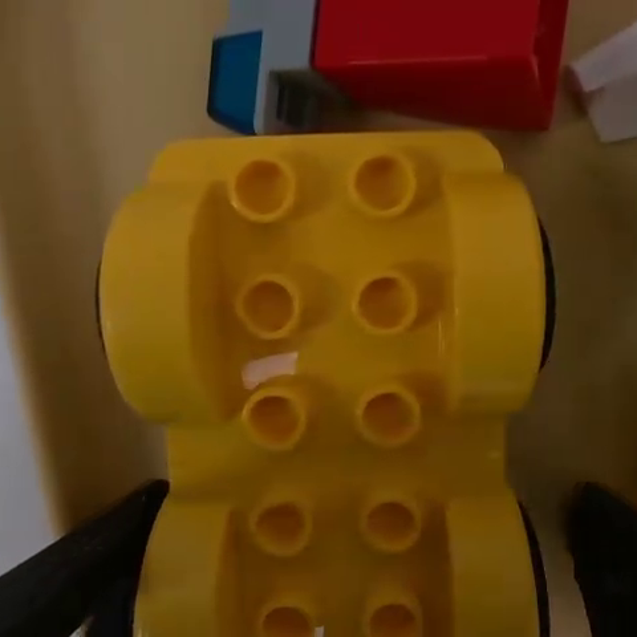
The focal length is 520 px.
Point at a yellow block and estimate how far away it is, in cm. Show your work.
Pixel: (323, 301)
Endpoints: (118, 384), (532, 384)
Size in pixels = 532 − 118 = 414 px
True size ≈ 5.1 cm
Distance = focal length × true size / size in pixels = 520 × 5.1 / 414 = 6.4 cm
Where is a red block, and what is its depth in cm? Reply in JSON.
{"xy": [470, 63], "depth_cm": 6.4}
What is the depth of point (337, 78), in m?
0.074
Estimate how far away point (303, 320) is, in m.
0.068
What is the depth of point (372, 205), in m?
0.066
